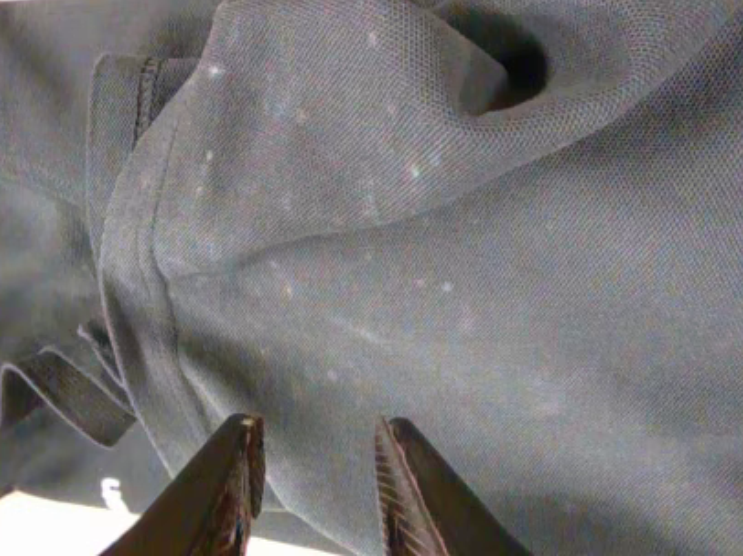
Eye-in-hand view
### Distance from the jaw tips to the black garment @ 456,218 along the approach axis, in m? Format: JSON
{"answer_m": 0.072}

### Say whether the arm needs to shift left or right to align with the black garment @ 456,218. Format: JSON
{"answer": "right"}

